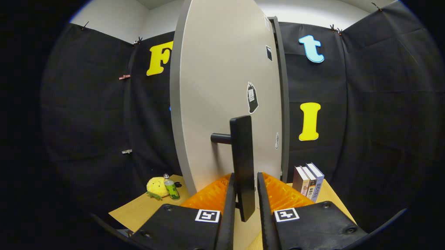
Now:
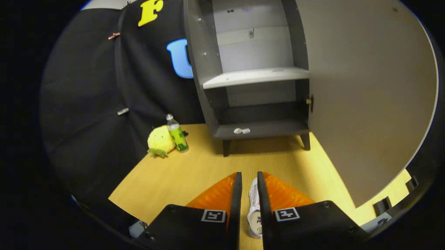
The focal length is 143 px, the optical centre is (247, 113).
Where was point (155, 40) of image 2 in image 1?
[159, 95]
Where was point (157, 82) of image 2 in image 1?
[158, 135]
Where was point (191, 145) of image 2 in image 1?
[182, 196]
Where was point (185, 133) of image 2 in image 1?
[179, 185]
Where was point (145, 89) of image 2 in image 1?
[148, 137]
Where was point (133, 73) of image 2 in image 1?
[138, 120]
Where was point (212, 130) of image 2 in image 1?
hidden
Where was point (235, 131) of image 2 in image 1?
hidden
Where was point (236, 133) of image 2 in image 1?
hidden
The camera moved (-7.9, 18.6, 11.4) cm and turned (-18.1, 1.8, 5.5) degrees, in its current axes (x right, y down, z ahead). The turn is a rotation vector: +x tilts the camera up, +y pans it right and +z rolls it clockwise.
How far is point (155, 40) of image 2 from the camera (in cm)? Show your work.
Same point in image 1: (159, 95)
Lens distortion: too large to triangulate
Depth ≈ 64.1 cm
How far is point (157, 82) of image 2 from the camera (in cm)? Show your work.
Same point in image 1: (158, 135)
Lens distortion: too large to triangulate
Depth ≈ 73.8 cm
